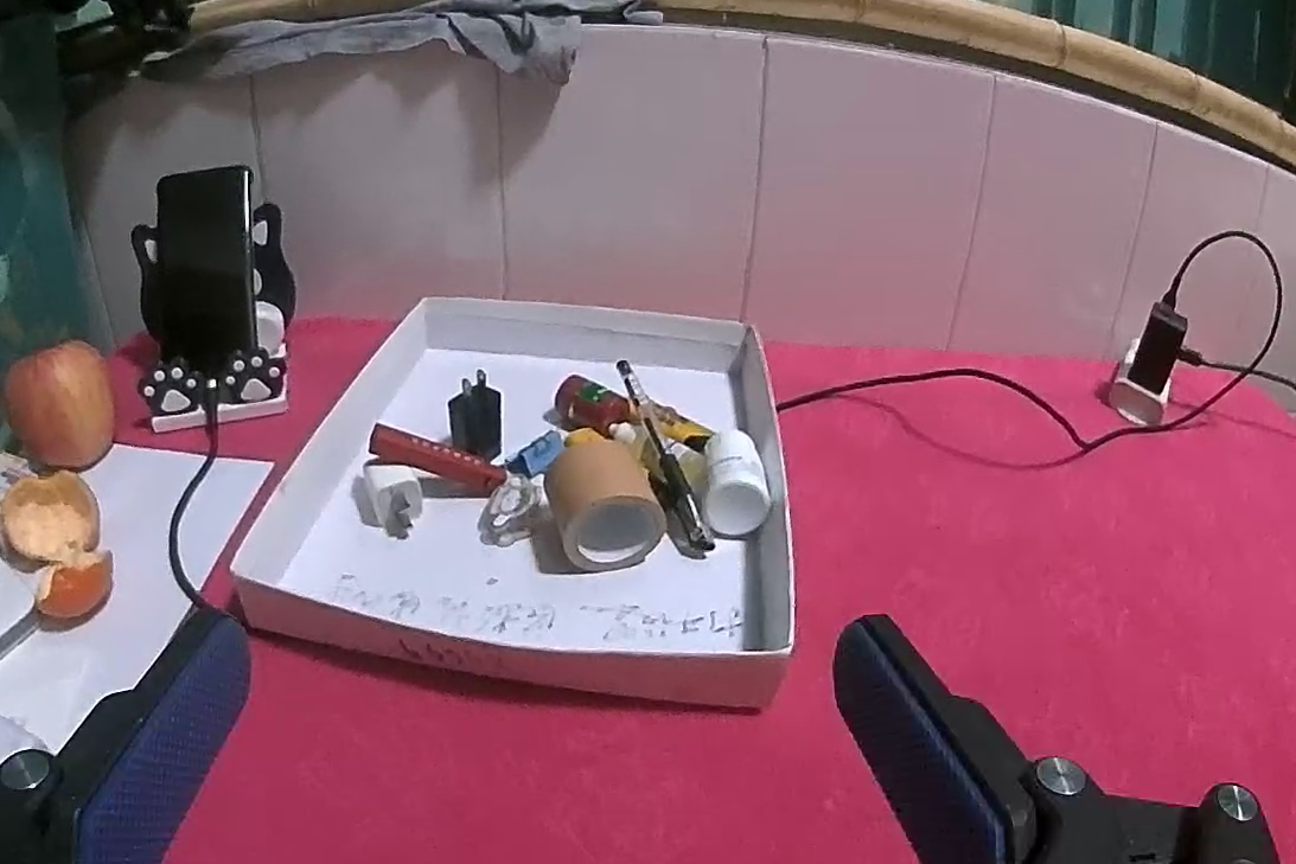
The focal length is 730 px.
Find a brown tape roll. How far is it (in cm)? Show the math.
Pixel: (601, 505)
Endpoints: (572, 432), (627, 565)
Apparent size = sqrt((627 - 572)^2 + (565 - 432)^2) = 144 px
Physical size: about 7.4 cm
Distance from the camera = focal length * physical size / apparent size = 730 * 7.4 / 144 = 37.5 cm
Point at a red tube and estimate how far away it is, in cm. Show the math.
Pixel: (434, 454)
Endpoints: (368, 437), (504, 481)
Apparent size = sqrt((504 - 368)^2 + (481 - 437)^2) = 143 px
Physical size: about 7.9 cm
Distance from the camera = focal length * physical size / apparent size = 730 * 7.9 / 143 = 40.3 cm
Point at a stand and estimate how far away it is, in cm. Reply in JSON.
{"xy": [177, 394], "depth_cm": 45.8}
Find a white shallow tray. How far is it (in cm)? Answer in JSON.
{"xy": [771, 480], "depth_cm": 38.6}
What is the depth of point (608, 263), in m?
0.567
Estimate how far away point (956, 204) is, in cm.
51.1
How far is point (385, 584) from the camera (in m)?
0.356
